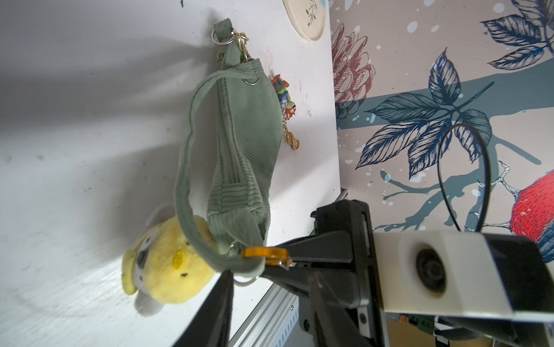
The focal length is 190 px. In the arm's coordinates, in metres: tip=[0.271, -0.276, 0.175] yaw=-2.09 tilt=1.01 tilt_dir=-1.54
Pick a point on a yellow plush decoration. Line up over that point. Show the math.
Yellow plush decoration: at (167, 270)
Spot straight below the gripper: (192, 246)
Offset right in the picture ≈ -0.014 m
Offset up in the picture ≈ -0.012 m
Picture right, in the arm's axes = (cos(yaw), sin(yaw)) = (cos(-2.09), sin(-2.09)) = (-0.496, -0.868)
Picture up, in the arm's axes = (-sin(yaw), cos(yaw)) = (0.868, -0.496)
Move = offset right × picture right + offset up × picture up = -0.014 × (-0.496, -0.868) + (-0.012) × (0.868, -0.496) = (-0.003, 0.018) m
Target = tip + move = (0.271, -0.276) + (-0.003, 0.018) = (0.268, -0.258) m
Distance to move = √((-0.003)² + 0.018²) = 0.018 m
Lined up before the move (within 0.02 m)? 0.018 < 0.02, so yes
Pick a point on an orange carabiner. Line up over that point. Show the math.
Orange carabiner: at (265, 253)
Spot straight below the gripper: (192, 246)
Offset right in the picture ≈ 0.016 m
Offset up in the picture ≈ 0.003 m
Picture right, in the arm's axes = (cos(yaw), sin(yaw)) = (cos(-2.09), sin(-2.09)) = (-0.496, -0.868)
Picture up, in the arm's axes = (-sin(yaw), cos(yaw)) = (0.868, -0.496)
Move = offset right × picture right + offset up × picture up = 0.016 × (-0.496, -0.868) + 0.003 × (0.868, -0.496) = (-0.005, -0.015) m
Target = tip + move = (0.271, -0.276) + (-0.005, -0.015) = (0.266, -0.291) m
Distance to move = √((-0.005)² + (-0.015)²) = 0.016 m
Lined up before the move (within 0.02 m)? 0.016 < 0.02, so yes
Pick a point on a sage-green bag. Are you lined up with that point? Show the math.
Sage-green bag: at (248, 126)
Spot straight below the gripper: (192, 246)
Offset right in the picture ≈ 0.084 m
Offset up in the picture ≈ 0.094 m
Picture right, in the arm's axes = (cos(yaw), sin(yaw)) = (cos(-2.09), sin(-2.09)) = (-0.496, -0.868)
Picture up, in the arm's axes = (-sin(yaw), cos(yaw)) = (0.868, -0.496)
Move = offset right × picture right + offset up × picture up = 0.084 × (-0.496, -0.868) + 0.094 × (0.868, -0.496) = (0.040, -0.120) m
Target = tip + move = (0.271, -0.276) + (0.040, -0.120) = (0.311, -0.396) m
Distance to move = √(0.040² + (-0.120)²) = 0.126 m
Lined up (within 0.02 m)? 0.126 ≥ 0.02, so no
